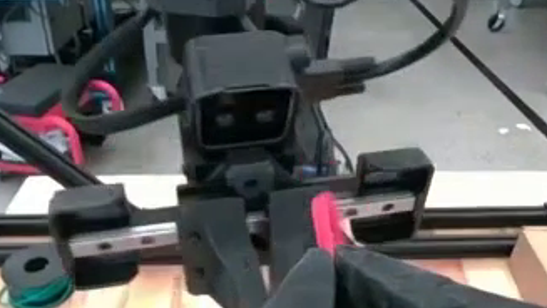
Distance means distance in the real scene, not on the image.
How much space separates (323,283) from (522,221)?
0.64 m

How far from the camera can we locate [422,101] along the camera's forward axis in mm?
2768

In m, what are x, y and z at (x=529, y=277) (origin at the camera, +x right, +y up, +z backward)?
(0.267, -0.128, -0.554)

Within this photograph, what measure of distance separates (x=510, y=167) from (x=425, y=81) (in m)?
0.92

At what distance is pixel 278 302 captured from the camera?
7.9cm

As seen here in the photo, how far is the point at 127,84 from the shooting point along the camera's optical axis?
2.75m

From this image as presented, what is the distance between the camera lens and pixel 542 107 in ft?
8.88

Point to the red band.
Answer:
(325,225)

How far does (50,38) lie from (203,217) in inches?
90.95

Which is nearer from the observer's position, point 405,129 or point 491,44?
point 405,129

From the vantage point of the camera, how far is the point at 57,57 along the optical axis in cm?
235.3

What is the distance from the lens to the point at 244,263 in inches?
9.10

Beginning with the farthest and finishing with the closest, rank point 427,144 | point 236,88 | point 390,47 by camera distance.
point 390,47 → point 427,144 → point 236,88

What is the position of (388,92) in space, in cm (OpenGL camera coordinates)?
(60.7, 31.8, -284.9)

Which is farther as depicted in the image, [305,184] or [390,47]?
[390,47]

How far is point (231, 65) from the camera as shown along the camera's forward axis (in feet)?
0.78

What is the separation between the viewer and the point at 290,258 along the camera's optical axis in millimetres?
236

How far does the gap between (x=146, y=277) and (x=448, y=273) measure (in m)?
0.33
